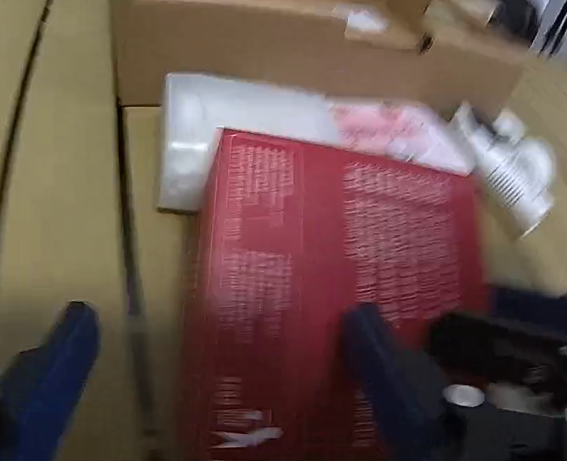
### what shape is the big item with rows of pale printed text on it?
rectangular, like a box

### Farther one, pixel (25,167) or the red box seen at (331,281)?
pixel (25,167)

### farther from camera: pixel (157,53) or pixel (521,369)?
pixel (157,53)

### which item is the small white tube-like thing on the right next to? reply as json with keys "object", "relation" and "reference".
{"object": "white tube-like item", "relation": "next to", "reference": "red box"}

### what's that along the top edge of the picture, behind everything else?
it looks like part of a brown cardboard box.

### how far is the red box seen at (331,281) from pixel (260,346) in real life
2.9 cm

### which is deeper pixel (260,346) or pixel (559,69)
pixel (559,69)

